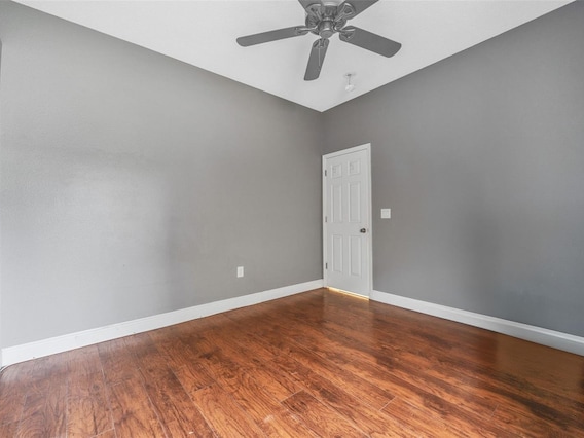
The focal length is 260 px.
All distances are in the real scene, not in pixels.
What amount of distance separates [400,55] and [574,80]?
4.60ft

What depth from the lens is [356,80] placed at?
3.13 meters

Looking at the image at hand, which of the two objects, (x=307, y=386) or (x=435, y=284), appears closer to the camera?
(x=307, y=386)

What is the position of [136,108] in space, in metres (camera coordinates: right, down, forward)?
(-1.48, -1.06, 2.49)

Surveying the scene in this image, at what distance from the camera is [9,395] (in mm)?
1603

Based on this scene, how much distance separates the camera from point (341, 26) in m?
1.86

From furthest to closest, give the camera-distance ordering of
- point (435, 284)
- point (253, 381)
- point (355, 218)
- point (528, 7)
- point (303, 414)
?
1. point (355, 218)
2. point (435, 284)
3. point (528, 7)
4. point (253, 381)
5. point (303, 414)

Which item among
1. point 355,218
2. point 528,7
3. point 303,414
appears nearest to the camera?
point 303,414

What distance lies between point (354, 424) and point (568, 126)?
2674mm

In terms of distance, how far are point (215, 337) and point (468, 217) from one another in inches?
106

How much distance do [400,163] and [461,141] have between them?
0.65 metres

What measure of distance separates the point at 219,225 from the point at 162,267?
2.39ft

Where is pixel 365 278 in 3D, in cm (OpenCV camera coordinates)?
(98, 79, 342)

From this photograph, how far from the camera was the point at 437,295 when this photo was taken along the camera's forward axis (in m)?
2.76

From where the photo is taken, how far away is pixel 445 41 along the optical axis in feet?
7.97

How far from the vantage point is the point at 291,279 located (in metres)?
3.63

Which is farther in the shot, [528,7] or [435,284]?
[435,284]

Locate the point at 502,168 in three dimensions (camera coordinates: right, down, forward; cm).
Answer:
(193, -47, 234)

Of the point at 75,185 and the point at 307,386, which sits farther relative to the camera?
the point at 75,185

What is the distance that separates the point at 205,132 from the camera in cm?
291

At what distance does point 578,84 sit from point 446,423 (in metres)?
2.61

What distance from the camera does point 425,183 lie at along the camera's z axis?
2877 millimetres

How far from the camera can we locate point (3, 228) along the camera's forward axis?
192cm
